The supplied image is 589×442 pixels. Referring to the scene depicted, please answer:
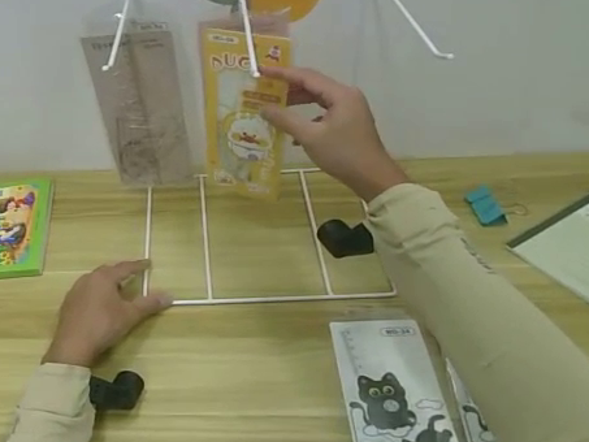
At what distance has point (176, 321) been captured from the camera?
609mm

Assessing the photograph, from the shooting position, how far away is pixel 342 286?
65.9 centimetres

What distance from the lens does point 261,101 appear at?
0.567m

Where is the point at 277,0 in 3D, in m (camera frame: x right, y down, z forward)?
(-0.015, -0.245, 0.600)

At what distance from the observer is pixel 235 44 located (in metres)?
0.535

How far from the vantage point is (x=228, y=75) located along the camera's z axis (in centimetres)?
55.6

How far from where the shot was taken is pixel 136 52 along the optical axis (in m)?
0.522

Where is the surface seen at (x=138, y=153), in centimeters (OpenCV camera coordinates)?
(-16.4, -7.9, 62.7)

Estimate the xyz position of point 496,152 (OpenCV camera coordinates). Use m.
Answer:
(0.235, -0.093, 0.790)

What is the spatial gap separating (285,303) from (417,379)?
5.48 inches

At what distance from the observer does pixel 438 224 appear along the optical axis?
469 millimetres

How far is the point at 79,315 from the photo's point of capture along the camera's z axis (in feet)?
1.722

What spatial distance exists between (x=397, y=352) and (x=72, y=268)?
340mm

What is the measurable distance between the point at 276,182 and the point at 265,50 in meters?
0.159

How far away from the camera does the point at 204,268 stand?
2.171ft

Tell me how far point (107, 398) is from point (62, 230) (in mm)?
260

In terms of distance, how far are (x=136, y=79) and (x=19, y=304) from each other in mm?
291
